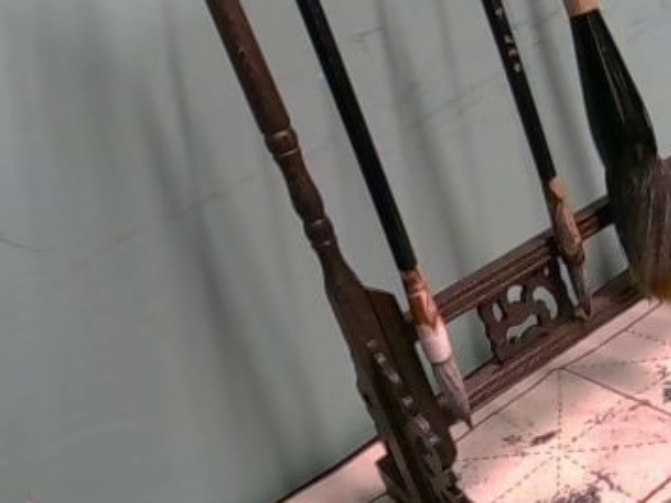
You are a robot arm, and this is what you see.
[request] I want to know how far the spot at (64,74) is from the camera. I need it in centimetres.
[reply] 33.9
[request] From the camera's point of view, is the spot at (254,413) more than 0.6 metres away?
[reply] No
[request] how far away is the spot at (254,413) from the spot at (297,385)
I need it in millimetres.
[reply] 28
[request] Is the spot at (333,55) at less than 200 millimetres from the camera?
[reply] No
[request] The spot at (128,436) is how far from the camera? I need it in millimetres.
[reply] 392
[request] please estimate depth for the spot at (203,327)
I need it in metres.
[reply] 0.396
